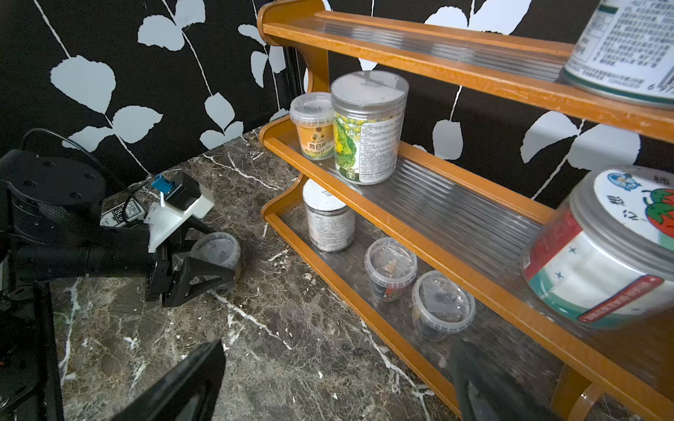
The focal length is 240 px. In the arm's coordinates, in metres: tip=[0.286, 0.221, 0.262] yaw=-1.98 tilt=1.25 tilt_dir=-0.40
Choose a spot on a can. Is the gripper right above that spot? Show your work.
Can: pixel (605, 56)
Where the gripper would land: below the picture
Offset right in the picture ≈ 0.147 m
Offset up in the picture ≈ 0.115 m
Picture right, in the arm's axes = (cos(yaw), sin(yaw)) = (cos(-1.98), sin(-1.98)) = (-0.398, -0.917)
Picture up, in the arm's axes = (-sin(yaw), cos(yaw)) = (0.917, -0.398)
Move = offset right × picture right + offset up × picture up = 0.147 × (-0.398, -0.917) + 0.115 × (0.917, -0.398) = (0.047, -0.181) m
Goal = tip + move = (0.286, 0.221) + (0.047, -0.181) = (0.333, 0.040) m
Length of the move = √(0.047² + (-0.181)²) = 0.187 m
Lined up (within 0.02 m)? 0.187 ≥ 0.02, so no
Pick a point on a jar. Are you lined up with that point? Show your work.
Jar: pixel (368, 94)
Where the gripper would land: below the picture
Offset right in the picture ≈ 0.035 m
Offset up in the picture ≈ 0.227 m
Picture right, in the arm's axes = (cos(yaw), sin(yaw)) = (cos(-1.98), sin(-1.98)) = (-0.398, -0.917)
Picture up, in the arm's axes = (-sin(yaw), cos(yaw)) = (0.917, -0.398)
Move = offset right × picture right + offset up × picture up = 0.035 × (-0.398, -0.917) + 0.227 × (0.917, -0.398) = (0.194, -0.122) m
Goal = tip + move = (0.286, 0.221) + (0.194, -0.122) = (0.480, 0.099) m
Length of the move = √(0.194² + (-0.122)²) = 0.229 m
Lined up (within 0.02 m)? 0.229 ≥ 0.02, so no
